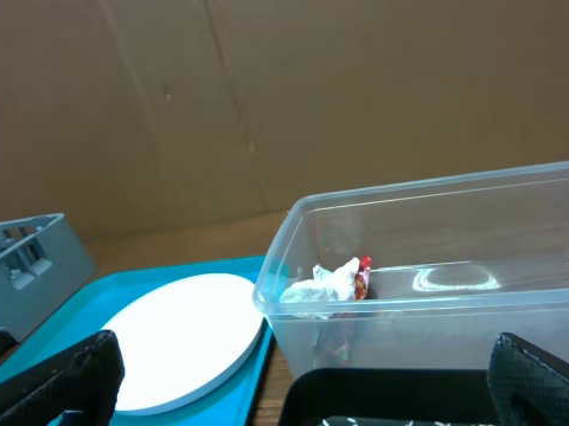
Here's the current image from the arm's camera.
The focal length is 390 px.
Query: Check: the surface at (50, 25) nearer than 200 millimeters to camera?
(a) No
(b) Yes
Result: a
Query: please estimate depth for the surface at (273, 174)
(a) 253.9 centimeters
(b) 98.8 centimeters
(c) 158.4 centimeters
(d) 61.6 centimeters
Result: d
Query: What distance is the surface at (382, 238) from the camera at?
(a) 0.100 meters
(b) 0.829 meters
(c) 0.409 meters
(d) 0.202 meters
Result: c
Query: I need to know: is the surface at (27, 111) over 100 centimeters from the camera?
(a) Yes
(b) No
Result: b
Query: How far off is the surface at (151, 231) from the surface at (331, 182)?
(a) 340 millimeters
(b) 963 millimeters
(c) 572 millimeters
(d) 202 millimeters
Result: a
